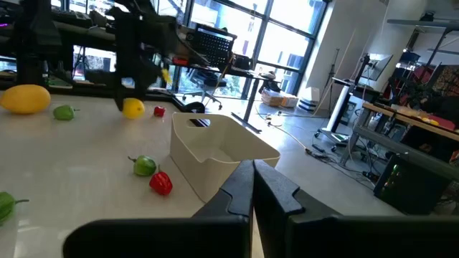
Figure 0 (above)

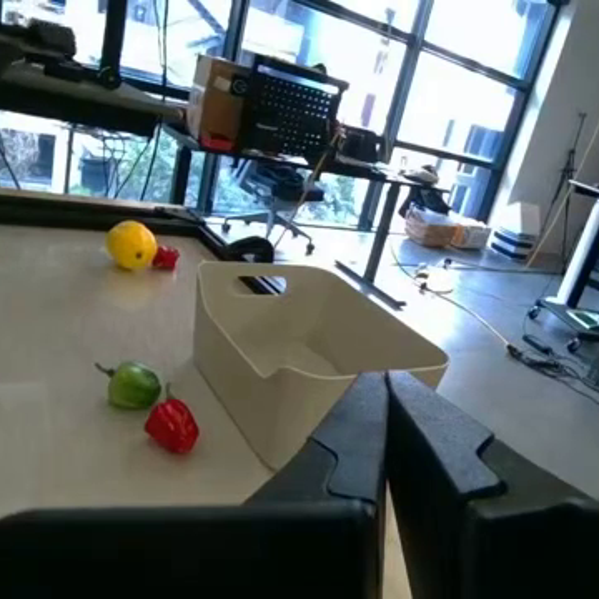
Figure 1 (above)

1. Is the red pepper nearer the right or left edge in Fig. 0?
Left.
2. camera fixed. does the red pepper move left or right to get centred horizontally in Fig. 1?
Right.
